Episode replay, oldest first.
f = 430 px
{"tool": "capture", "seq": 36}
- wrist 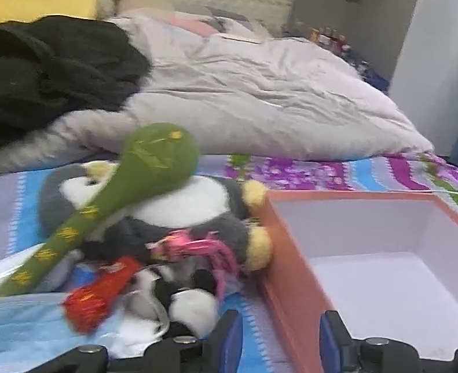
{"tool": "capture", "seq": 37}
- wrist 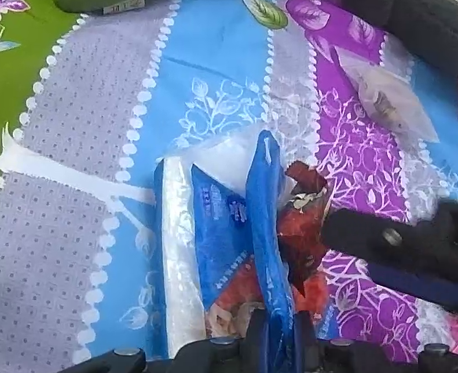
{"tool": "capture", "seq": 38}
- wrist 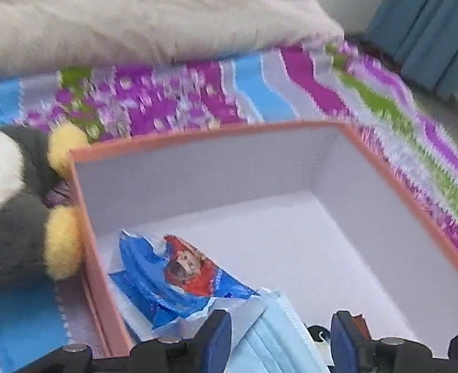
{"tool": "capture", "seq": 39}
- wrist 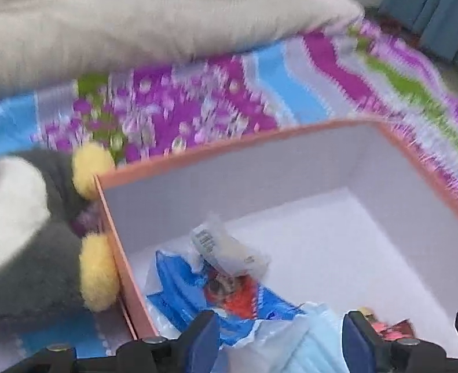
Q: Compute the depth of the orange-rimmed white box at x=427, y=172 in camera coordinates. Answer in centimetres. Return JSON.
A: {"result_cm": 40.9}
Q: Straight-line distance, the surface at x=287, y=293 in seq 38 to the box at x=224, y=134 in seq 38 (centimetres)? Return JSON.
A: {"result_cm": 17.6}
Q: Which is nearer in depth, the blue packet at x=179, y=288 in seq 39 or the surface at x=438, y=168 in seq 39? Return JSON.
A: {"result": "blue packet at x=179, y=288 in seq 39"}
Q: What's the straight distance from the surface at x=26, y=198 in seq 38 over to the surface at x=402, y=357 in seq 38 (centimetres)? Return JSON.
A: {"result_cm": 33.2}
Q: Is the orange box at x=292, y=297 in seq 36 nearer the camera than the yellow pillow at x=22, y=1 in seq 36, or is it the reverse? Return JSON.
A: {"result": "orange box"}
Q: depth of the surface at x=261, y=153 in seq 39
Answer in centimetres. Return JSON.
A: {"result_cm": 41.8}
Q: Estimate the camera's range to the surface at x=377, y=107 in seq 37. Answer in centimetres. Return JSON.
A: {"result_cm": 32.7}
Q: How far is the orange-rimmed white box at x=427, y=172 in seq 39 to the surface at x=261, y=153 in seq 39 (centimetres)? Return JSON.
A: {"result_cm": 17.1}
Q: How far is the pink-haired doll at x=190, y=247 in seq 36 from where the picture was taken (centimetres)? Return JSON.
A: {"result_cm": 48.9}
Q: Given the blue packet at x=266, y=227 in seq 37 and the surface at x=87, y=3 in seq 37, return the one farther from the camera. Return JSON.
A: {"result": "surface at x=87, y=3 in seq 37"}
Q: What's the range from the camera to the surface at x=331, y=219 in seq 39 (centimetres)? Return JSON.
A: {"result_cm": 49.8}
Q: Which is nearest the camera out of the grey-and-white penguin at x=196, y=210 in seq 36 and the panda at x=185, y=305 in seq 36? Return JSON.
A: {"result": "panda"}
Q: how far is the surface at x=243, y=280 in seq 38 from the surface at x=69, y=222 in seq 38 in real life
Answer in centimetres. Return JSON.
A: {"result_cm": 19.2}
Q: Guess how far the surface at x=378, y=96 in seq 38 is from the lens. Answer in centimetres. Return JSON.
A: {"result_cm": 79.2}
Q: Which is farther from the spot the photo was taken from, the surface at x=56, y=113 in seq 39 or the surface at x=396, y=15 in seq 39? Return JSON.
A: {"result": "surface at x=396, y=15 in seq 39"}
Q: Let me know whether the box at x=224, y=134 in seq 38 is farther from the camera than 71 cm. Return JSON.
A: {"result": false}
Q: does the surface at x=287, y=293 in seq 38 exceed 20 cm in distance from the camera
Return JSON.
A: {"result": true}
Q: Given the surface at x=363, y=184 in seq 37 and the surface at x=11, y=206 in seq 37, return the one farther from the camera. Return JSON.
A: {"result": "surface at x=363, y=184 in seq 37"}
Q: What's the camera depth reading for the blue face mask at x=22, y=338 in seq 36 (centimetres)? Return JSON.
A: {"result_cm": 41.7}
